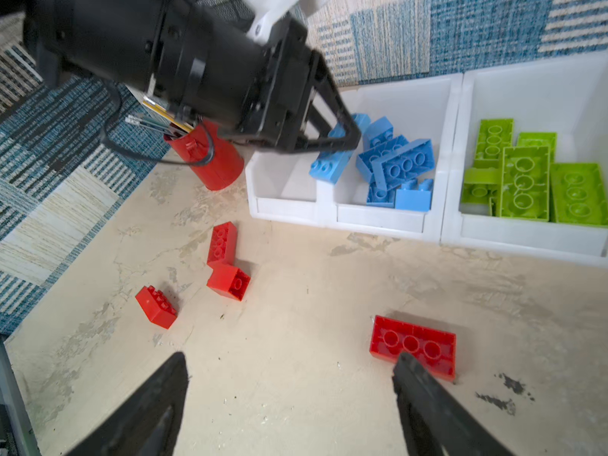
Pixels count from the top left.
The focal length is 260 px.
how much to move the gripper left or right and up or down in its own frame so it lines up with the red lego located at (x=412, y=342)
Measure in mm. right: 105 mm, down: 95 mm
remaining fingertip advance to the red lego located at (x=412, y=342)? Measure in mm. 90 mm
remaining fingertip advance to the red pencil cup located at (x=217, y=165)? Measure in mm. 395 mm
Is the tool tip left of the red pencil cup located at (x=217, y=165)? no
